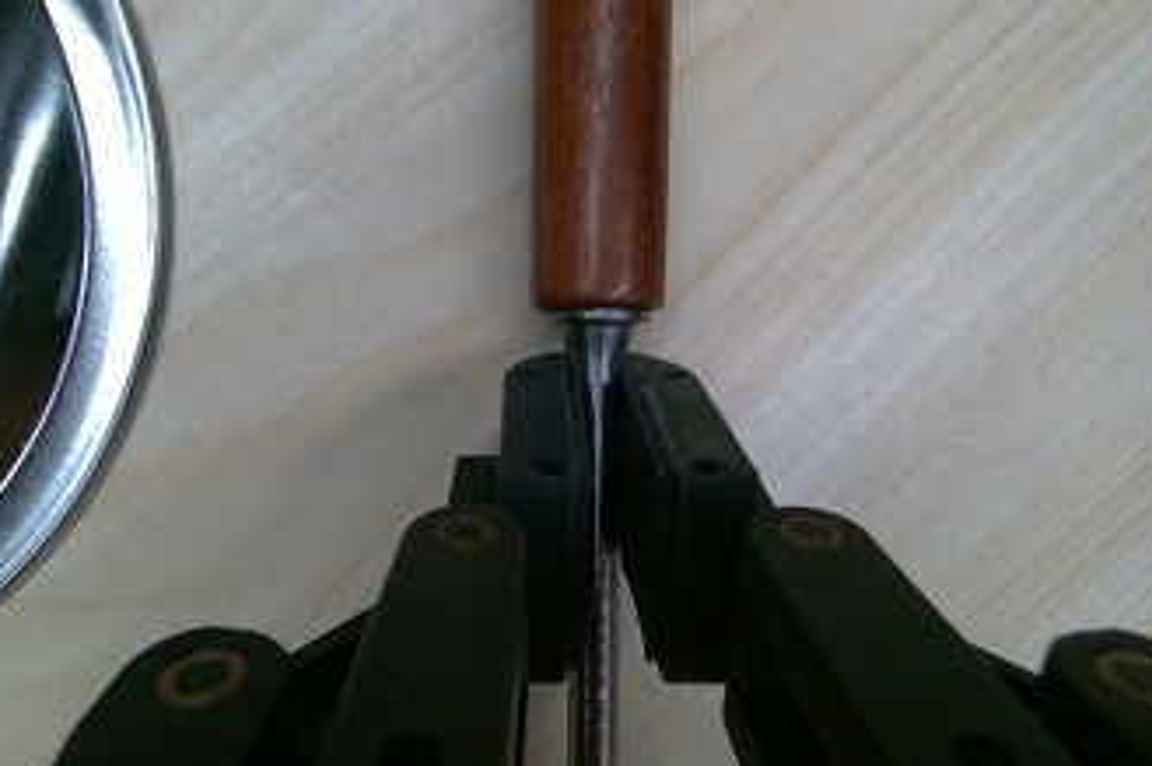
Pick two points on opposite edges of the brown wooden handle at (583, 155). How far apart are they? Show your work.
True span ≈ 1.5 cm
Opposite edges: (537, 154), (667, 157)
Span in pixels = √((667 - 537)² + (157 - 154)²) = 130 px
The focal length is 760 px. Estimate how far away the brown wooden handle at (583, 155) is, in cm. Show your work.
Depth = focal length · true span / span in pixels = 760 · 1.5 / 130 = 8.8 cm
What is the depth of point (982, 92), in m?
0.12
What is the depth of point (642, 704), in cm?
11.7
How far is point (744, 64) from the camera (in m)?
0.11
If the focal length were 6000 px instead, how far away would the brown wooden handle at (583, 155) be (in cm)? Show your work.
Depth = focal length · true span / span in pixels = 6000 · 1.5 / 130 = 69.2 cm
